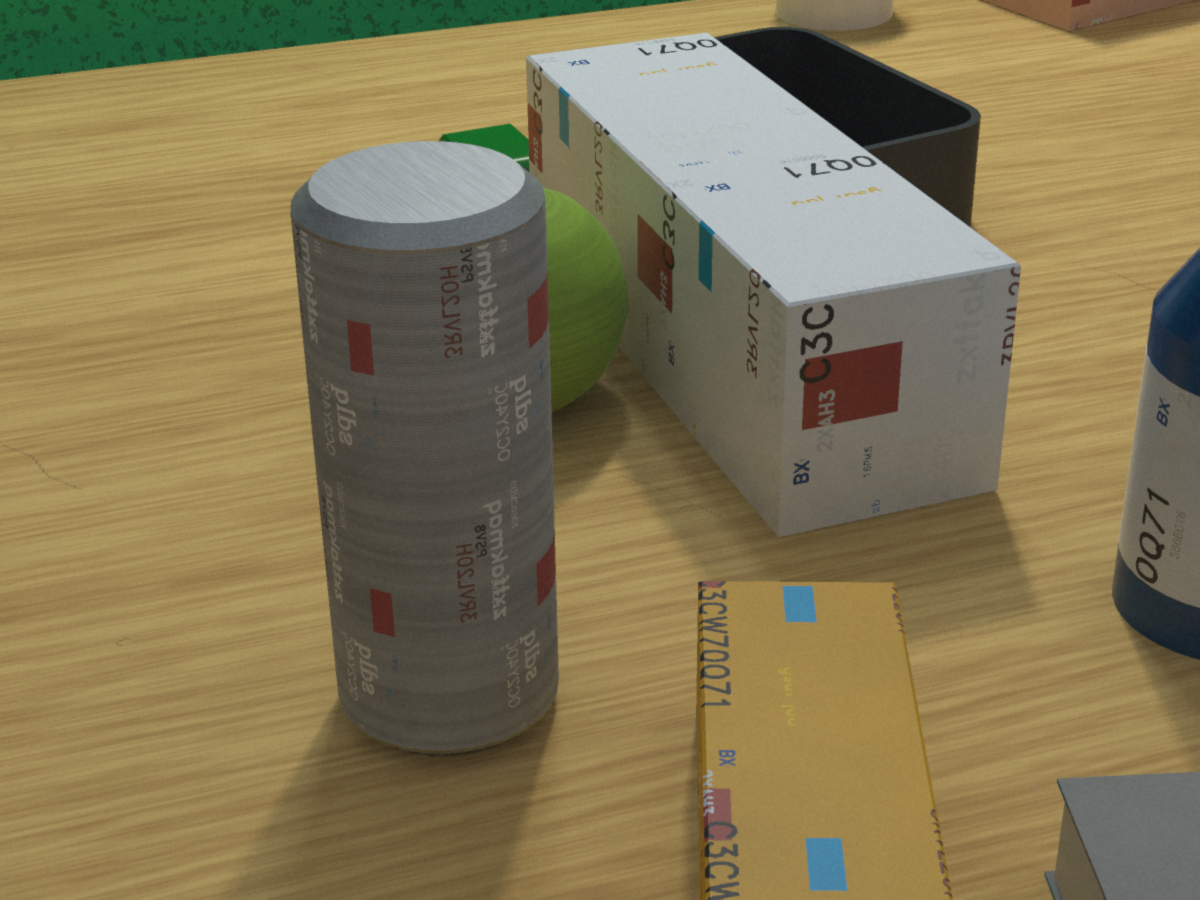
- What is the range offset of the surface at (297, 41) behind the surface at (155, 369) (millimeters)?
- 323 mm
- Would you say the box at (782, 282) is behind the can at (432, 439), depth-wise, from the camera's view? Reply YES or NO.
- YES
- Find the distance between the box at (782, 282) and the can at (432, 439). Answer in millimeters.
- 137 mm
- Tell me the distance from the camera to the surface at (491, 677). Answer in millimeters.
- 438 mm
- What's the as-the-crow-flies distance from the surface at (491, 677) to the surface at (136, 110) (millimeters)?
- 472 mm
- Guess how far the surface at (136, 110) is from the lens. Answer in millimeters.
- 830 mm
